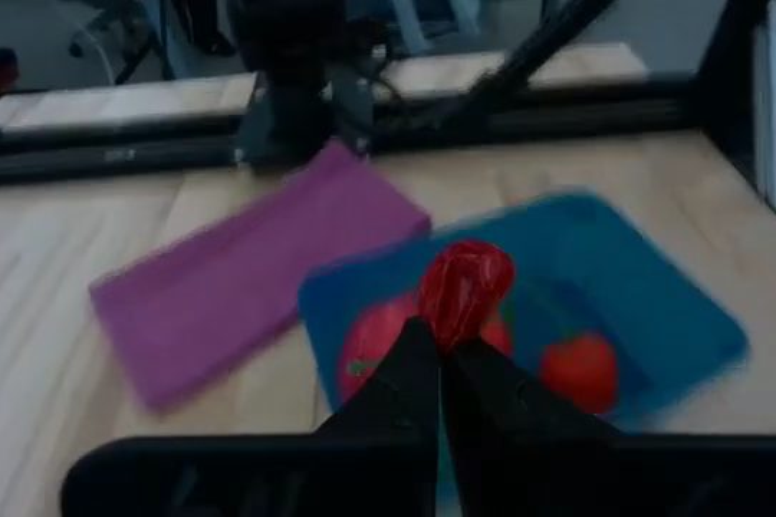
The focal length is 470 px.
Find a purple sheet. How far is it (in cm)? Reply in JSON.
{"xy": [199, 303], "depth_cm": 31.5}
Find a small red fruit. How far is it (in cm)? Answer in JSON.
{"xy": [579, 371], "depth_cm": 22.5}
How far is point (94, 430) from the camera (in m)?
0.268
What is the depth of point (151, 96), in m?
0.530
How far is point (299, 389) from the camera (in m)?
0.275
